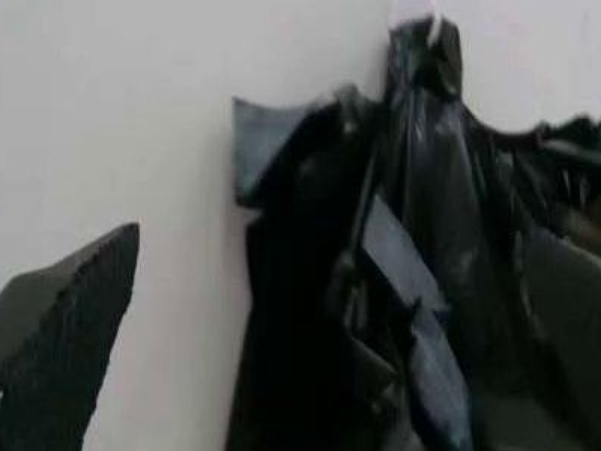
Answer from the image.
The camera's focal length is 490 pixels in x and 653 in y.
Q1. Checking: how far is pixel (540,113) from my camera right now?
A1. Maybe 569 millimeters.

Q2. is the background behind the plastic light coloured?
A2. Yes, it's pale

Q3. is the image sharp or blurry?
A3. Blurry and soft overall

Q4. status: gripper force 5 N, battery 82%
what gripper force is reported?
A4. The reported gripper force is 5 N.

Q5. How much distance separates the camera from the hook @ (415,0)?
A5. Around 473 millimeters.

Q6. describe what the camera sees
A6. Shiny black crinkled plastic, like a bag, hangs against a plain pale background. It has some grey-blue patches, and something white is at its top. Dark gripper fingers show at the left and right edges.

